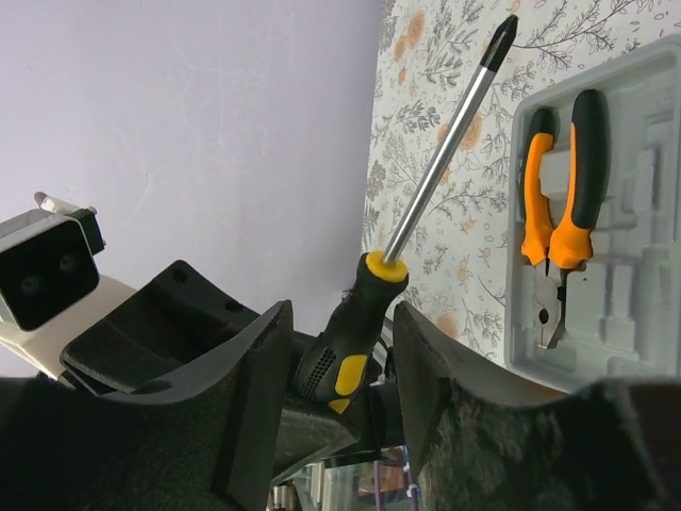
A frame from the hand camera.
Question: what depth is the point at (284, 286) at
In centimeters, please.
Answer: It's about 68.1 centimeters away.

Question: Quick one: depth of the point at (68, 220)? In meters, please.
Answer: I'd estimate 0.190 meters.

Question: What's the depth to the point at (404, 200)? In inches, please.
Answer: I'd say 20.2 inches.

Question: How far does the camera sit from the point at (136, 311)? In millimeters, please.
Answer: It's roughly 200 millimeters from the lens.

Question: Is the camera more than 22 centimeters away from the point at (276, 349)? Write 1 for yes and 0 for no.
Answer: 0

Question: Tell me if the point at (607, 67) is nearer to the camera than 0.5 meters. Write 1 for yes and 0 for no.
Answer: 1

